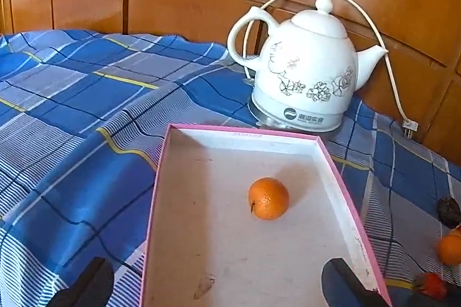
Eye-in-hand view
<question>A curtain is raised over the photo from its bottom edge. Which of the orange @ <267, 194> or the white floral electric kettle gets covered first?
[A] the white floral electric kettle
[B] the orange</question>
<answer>B</answer>
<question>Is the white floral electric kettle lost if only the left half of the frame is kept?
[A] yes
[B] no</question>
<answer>A</answer>
